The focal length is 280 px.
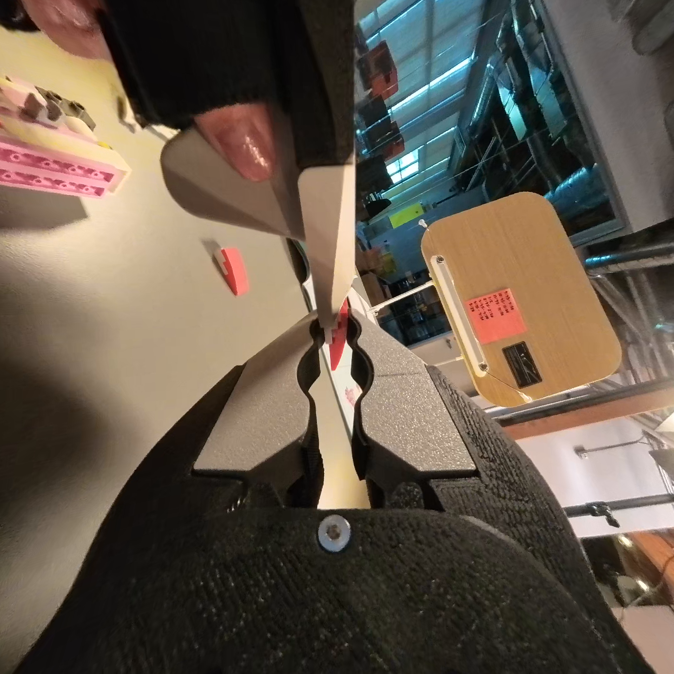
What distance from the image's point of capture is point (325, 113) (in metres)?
0.066

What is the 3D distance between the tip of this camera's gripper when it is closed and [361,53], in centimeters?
427.5

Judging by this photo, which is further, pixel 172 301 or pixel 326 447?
pixel 326 447

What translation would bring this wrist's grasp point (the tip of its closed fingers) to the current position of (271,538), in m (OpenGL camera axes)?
(-0.011, -0.049, 0.104)

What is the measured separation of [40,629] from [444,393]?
0.126 m

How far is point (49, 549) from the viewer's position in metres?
0.081

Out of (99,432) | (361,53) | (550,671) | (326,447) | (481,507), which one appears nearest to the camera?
(550,671)

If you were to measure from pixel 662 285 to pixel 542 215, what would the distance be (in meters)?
3.373

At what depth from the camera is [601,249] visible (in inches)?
113.11

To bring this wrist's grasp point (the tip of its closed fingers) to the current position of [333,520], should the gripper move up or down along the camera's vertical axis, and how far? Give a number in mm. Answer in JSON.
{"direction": "down", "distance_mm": 47}

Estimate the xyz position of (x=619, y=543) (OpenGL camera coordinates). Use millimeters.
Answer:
(4452, -3253, -4452)

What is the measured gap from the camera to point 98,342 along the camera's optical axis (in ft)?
0.367

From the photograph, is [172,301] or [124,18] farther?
[172,301]

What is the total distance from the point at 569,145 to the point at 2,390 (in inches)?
169.03

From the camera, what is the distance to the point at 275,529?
51 millimetres

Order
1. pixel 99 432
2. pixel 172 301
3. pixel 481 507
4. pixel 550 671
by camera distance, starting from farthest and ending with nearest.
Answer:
1. pixel 172 301
2. pixel 99 432
3. pixel 481 507
4. pixel 550 671

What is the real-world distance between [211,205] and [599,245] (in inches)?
157.32

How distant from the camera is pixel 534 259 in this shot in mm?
482

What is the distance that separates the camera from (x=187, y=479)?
0.063 m

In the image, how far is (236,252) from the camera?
208 mm

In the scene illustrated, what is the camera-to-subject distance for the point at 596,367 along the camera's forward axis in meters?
0.452

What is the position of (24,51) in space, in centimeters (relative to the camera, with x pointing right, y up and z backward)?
(-13.9, 12.8, -12.6)

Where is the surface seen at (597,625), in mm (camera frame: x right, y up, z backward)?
(40, -44, -43)

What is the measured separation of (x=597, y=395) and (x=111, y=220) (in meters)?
3.391

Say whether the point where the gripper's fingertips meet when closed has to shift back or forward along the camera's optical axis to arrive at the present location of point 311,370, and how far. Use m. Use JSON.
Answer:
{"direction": "back", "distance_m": 0.049}

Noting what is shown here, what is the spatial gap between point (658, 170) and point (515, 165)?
2.690 metres
